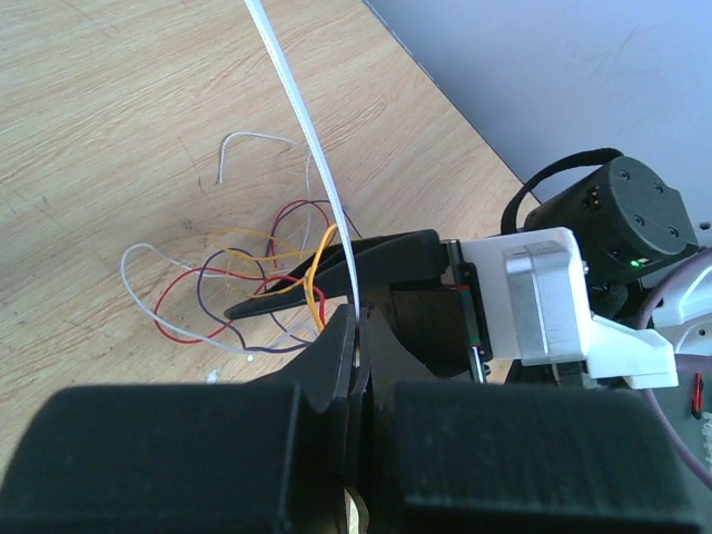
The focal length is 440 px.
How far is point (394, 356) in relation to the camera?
3.79 inches

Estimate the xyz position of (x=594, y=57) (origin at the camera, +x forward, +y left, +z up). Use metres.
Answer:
(0.590, -0.326, 0.289)

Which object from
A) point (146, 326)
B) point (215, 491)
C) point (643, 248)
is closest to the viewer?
point (215, 491)

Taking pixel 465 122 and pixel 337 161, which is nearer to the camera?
pixel 337 161

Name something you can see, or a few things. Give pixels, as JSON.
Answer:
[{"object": "strip", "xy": [300, 112]}]

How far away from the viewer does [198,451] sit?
0.103 feet

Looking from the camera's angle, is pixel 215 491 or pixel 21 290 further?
pixel 21 290

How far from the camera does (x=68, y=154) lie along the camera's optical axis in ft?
1.118

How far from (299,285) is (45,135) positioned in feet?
0.865

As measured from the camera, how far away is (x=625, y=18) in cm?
54.7

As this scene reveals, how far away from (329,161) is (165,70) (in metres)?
0.184

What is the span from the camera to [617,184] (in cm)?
20.7

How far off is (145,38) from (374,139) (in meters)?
0.263

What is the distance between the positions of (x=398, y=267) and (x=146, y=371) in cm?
21.9

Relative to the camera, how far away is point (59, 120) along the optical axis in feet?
1.137

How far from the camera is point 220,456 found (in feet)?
0.102

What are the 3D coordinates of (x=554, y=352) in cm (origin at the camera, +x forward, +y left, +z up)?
(15.7, -7.2, -3.0)

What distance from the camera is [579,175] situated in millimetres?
701
